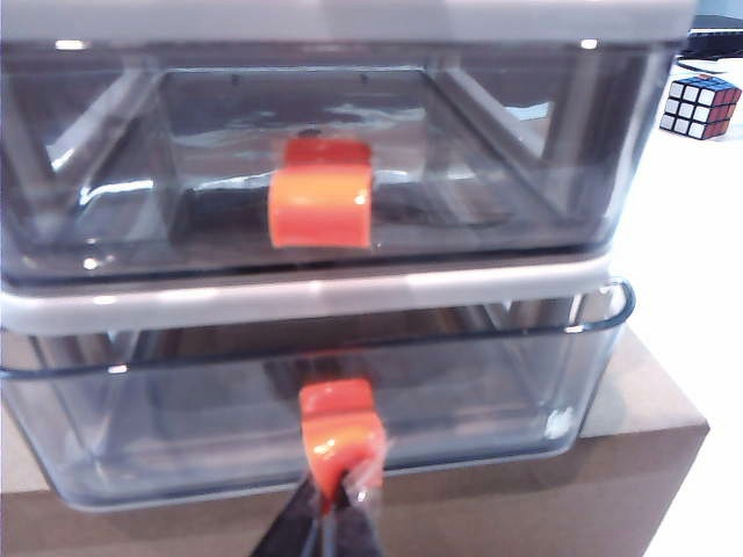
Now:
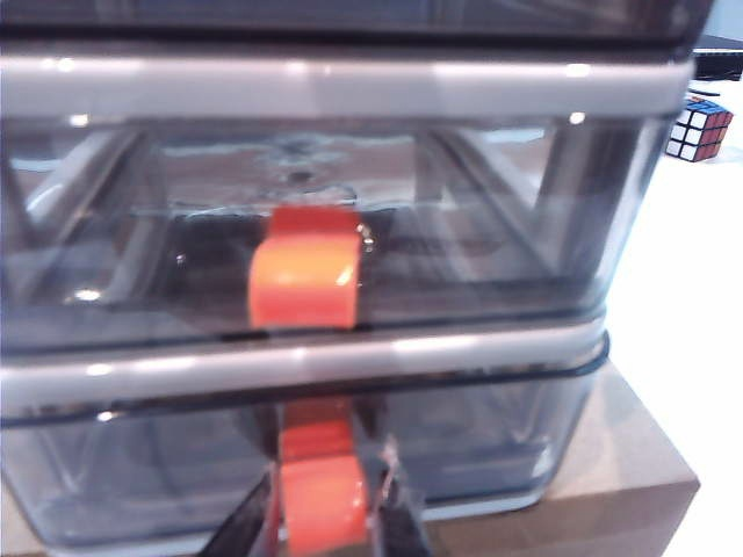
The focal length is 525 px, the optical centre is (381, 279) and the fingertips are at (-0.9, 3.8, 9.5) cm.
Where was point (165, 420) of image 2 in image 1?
[186, 371]
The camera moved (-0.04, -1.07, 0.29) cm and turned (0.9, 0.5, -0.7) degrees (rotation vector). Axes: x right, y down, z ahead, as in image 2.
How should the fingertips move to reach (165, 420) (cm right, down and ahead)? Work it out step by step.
Same point in image 1: (186, 371)
Lens distortion: small
With the camera's turn undone = (186, 371) rotated by (-0.9, -0.5, 0.7) degrees = (179, 377)
Shift in y = 377 - 420 = -43 px
Pixels from centre = 377 - 279 = 98 px
Depth = (focal length * move down - pixels from centre * move ahead) / shift = (525 * (-1.07) - 98 * 0.29) / (-43) = (-561.75 - 28.42) / (-43) = -590.17 / (-43) = 13.7 cm
Right of the camera = (x - centre x) * depth / focal length = (165 - 381) * 13.7 / 525 = -5.6 cm
Down from the camera = (y - centre y) * depth / focal length = (420 - 279) * 13.7 / 525 = 3.7 cm
From the fingertips = (right, down, depth) - fingertips = (-5.6, 3.7, 13.7) - (-0.9, 3.8, 9.5) = (-4.7, -0.1, 4.2) cm
Is that point where the fingertips would close? no
